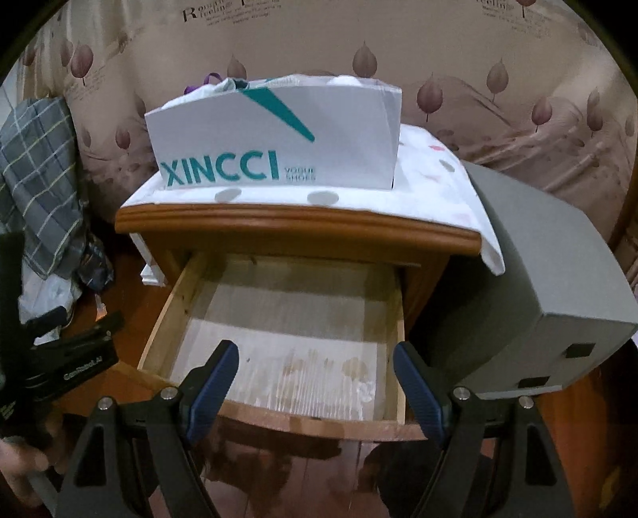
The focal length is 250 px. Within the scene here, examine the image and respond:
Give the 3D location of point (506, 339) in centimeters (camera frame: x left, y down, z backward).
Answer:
(-24.4, 8.2, -23.5)

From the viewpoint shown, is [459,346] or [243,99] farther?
[459,346]

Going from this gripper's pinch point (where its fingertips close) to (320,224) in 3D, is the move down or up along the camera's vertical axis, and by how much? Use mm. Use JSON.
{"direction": "up", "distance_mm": 83}

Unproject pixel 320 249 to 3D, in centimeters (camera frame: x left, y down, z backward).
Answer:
(-0.7, -3.0, -28.6)

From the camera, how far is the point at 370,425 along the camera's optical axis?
18.2 cm

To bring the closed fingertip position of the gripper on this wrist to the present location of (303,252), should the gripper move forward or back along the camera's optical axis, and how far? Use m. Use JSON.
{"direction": "forward", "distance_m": 0.167}

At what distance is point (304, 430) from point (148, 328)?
73.1cm

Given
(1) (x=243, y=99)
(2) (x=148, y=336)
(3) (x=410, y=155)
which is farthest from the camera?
(2) (x=148, y=336)

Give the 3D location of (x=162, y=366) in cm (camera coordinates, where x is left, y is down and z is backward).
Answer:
(23.9, 14.2, -31.3)

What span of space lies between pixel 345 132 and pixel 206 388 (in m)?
0.23

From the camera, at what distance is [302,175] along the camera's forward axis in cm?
24.5

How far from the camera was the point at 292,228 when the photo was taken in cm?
22.9

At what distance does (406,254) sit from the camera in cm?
27.0

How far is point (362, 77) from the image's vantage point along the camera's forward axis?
38.9 centimetres

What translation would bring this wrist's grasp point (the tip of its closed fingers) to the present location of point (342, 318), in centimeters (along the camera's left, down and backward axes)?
(-4.5, 3.4, -26.7)

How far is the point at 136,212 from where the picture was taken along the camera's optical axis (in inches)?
9.89

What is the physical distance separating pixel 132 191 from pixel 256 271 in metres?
0.61

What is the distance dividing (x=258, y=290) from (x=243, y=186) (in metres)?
0.22

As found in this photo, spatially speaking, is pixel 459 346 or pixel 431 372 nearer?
pixel 431 372

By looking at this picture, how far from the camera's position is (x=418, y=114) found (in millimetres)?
425

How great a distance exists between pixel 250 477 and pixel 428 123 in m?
0.91

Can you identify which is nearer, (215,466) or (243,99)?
(243,99)

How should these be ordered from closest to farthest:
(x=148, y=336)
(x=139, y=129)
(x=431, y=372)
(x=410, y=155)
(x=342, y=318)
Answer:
1. (x=431, y=372)
2. (x=410, y=155)
3. (x=342, y=318)
4. (x=139, y=129)
5. (x=148, y=336)

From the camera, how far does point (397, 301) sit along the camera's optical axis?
0.34m

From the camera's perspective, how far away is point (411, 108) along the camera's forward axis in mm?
420

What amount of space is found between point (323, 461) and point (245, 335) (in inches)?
13.87

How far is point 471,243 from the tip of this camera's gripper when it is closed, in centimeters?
19.1
